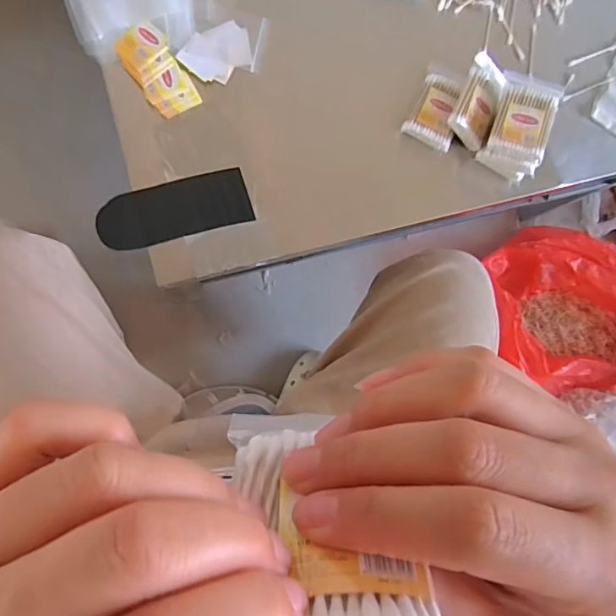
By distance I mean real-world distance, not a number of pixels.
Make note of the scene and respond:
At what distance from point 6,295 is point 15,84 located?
0.775 metres

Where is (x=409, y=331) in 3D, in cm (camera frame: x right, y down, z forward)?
(10.5, 2.6, 55.6)

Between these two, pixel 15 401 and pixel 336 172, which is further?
pixel 336 172

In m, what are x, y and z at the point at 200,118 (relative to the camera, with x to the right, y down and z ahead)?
(-0.122, -0.211, 0.568)

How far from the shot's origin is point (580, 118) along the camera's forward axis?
64.7cm

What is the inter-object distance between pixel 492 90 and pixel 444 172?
0.097 meters

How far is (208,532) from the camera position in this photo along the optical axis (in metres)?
0.107

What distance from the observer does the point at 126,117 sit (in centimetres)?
54.7

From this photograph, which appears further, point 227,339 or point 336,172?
point 227,339

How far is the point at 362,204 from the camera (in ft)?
2.016

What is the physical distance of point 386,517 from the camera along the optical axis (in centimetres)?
13.2

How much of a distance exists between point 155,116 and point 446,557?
1.795 ft

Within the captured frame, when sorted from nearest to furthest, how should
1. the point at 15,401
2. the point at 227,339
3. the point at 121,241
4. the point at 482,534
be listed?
the point at 482,534 → the point at 15,401 → the point at 121,241 → the point at 227,339

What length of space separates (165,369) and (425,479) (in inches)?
34.42

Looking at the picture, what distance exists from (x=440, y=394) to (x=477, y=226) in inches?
40.24

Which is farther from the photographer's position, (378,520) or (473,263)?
(473,263)

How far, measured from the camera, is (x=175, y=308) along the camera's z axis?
0.960 m

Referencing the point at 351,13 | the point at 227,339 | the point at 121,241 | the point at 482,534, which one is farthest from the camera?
the point at 227,339

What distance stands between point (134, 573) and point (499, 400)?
10.9 cm

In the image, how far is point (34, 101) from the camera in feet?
3.363

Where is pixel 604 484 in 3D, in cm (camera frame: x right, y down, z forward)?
(7.8, 4.7, 14.1)

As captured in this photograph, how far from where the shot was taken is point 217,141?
0.570 meters

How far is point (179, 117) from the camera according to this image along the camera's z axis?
561 mm
